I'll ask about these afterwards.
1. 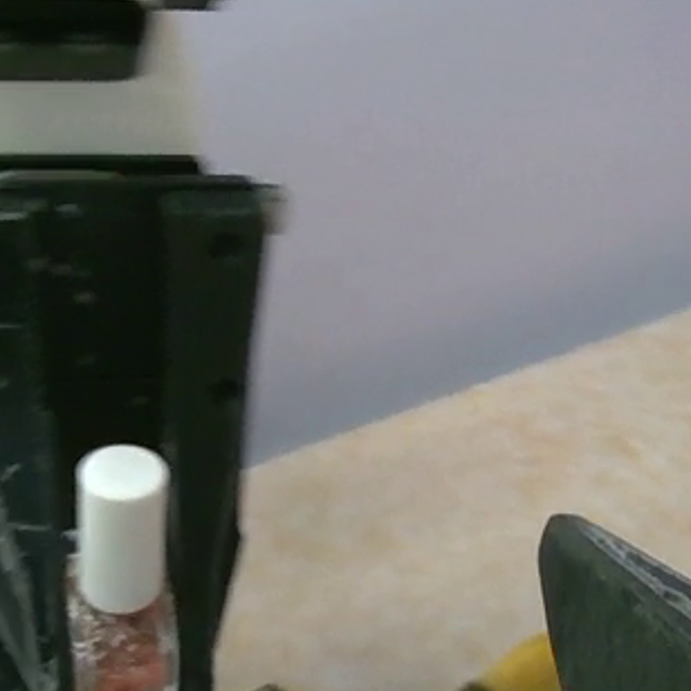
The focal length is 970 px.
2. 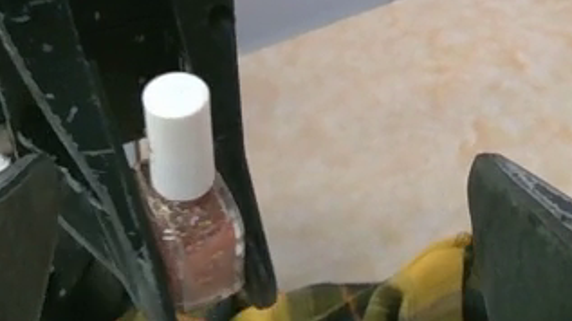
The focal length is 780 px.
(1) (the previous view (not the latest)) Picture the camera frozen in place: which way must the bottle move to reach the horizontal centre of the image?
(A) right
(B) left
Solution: (A)
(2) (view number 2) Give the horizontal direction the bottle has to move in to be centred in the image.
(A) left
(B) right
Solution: (B)
